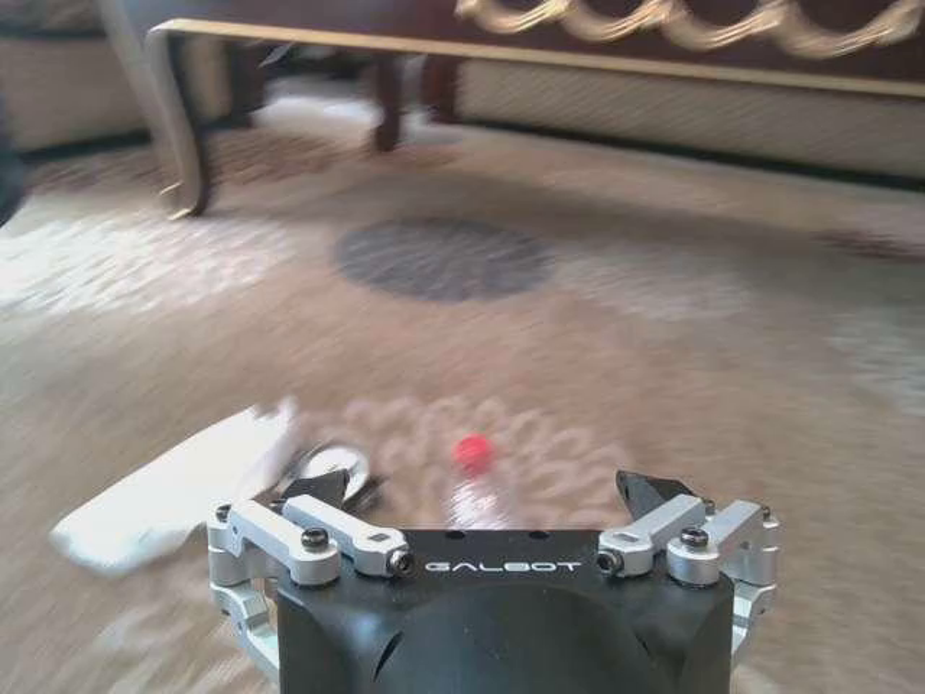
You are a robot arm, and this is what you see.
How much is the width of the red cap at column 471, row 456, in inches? Somewhere near 1.3 in.
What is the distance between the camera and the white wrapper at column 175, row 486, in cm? That's 46.3 cm.
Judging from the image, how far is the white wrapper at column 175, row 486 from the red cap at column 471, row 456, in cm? About 24.6 cm.
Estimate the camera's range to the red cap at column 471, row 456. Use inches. It's 18.7 in away.
